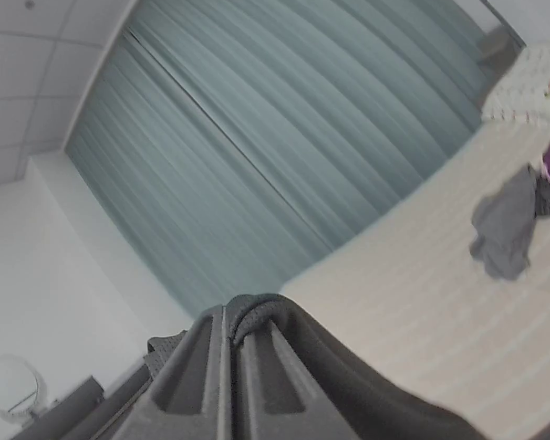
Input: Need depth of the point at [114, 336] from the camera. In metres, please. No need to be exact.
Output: about 2.3 m
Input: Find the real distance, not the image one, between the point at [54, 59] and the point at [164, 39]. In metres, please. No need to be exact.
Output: about 1.0 m
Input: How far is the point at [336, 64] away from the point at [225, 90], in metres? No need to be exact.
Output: about 0.8 m
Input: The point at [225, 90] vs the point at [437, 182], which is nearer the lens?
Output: the point at [437, 182]
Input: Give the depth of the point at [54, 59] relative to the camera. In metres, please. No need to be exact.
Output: about 1.5 m
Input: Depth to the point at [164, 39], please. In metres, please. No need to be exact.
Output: about 1.7 m
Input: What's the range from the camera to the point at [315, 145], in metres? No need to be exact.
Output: about 1.8 m
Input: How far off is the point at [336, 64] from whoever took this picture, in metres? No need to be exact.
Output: about 1.5 m
